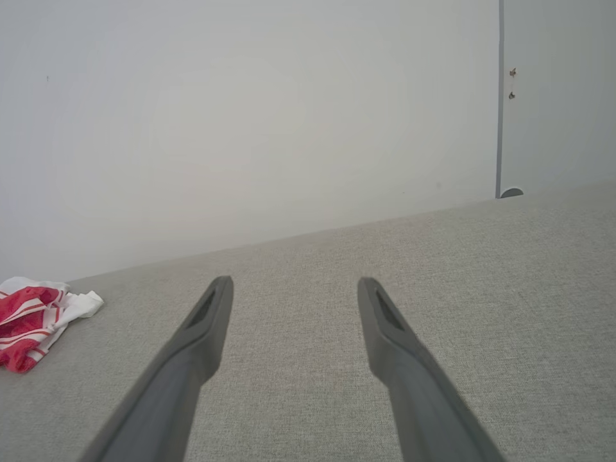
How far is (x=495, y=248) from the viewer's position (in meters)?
0.325

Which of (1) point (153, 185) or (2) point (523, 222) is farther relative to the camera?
(1) point (153, 185)

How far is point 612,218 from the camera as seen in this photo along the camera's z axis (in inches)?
13.03

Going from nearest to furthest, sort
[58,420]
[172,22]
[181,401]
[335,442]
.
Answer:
1. [181,401]
2. [335,442]
3. [58,420]
4. [172,22]

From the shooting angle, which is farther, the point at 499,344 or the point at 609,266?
the point at 609,266

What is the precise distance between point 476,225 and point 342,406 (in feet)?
0.852

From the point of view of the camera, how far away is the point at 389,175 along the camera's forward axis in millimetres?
609

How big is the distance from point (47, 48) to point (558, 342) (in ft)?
2.662

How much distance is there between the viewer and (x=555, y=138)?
0.613m

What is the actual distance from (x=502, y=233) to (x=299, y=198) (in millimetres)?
375

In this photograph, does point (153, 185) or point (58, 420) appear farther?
point (153, 185)

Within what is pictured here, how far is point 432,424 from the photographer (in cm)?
6.2

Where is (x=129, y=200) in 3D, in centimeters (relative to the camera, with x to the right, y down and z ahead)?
(-38.4, -6.5, 66.7)

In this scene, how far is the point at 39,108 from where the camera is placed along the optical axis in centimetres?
58.0

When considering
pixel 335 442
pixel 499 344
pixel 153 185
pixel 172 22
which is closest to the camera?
pixel 335 442

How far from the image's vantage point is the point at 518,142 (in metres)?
0.621

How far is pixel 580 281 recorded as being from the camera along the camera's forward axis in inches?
10.41

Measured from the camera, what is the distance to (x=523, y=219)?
1.197 ft

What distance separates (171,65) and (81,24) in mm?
167

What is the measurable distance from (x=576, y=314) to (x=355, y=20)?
476 mm

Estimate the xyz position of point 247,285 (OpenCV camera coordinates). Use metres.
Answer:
(-0.071, 0.063, 0.369)

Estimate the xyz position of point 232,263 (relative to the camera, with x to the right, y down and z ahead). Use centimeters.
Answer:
(-10.4, 4.5, 43.6)

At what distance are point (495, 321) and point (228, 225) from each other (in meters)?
0.540
